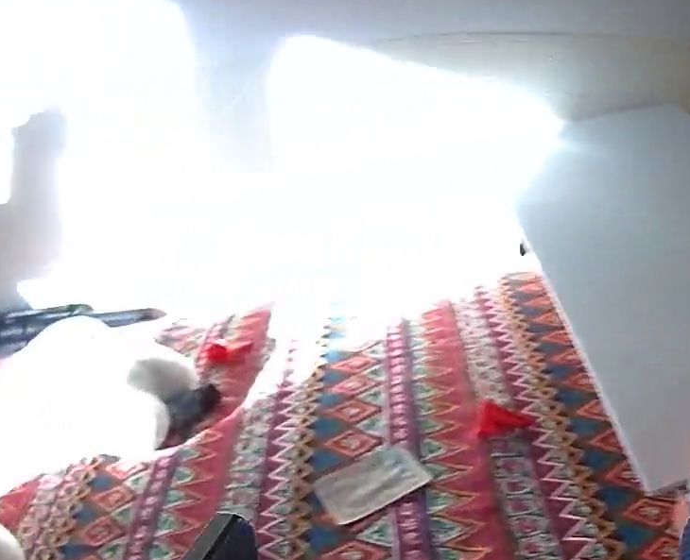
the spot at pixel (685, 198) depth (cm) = 60.6
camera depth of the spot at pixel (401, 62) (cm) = 75.3
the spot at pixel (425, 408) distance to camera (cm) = 55.1
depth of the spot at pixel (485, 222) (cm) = 81.7
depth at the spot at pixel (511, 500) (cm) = 42.4
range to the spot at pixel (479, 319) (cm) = 68.7
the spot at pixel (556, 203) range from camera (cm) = 67.4
